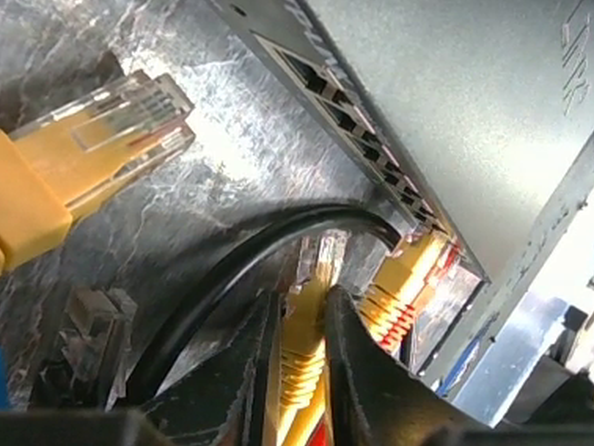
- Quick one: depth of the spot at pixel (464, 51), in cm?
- Looks like 9.8 centimeters.
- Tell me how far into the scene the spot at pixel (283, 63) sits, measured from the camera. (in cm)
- Roughly 9.5 centimeters from the viewpoint.
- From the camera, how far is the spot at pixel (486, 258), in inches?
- Estimated at 6.8 inches.
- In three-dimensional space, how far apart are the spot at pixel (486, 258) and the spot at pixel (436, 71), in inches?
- About 3.6 inches, straight-line.
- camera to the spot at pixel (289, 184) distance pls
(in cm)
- Approximately 13.2 centimeters.
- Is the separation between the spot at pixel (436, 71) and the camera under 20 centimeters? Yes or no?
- yes
